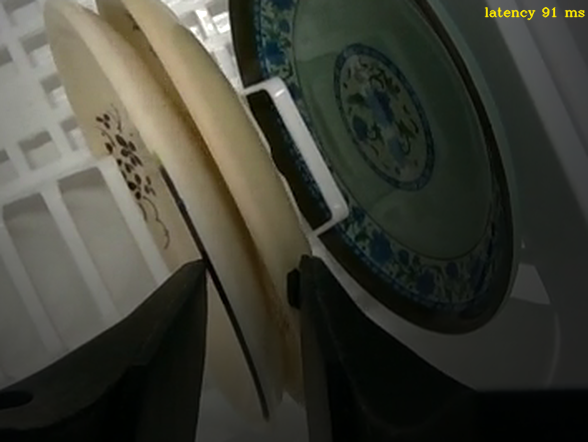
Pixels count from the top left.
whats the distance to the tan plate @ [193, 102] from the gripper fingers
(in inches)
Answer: 1.6 inches
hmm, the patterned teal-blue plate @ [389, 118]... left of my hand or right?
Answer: Right
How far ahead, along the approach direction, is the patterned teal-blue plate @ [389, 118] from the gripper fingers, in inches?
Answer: 2.6 inches
